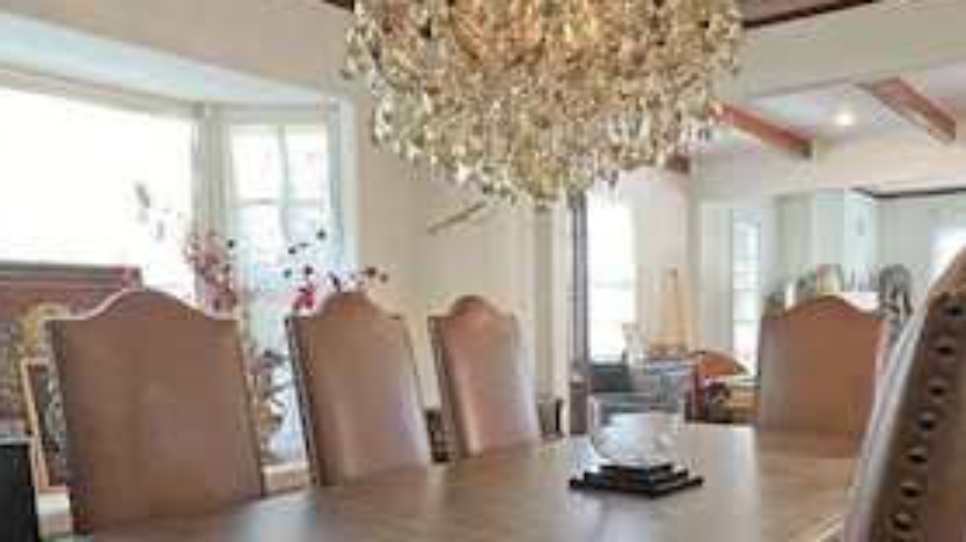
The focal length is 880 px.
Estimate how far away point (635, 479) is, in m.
1.991
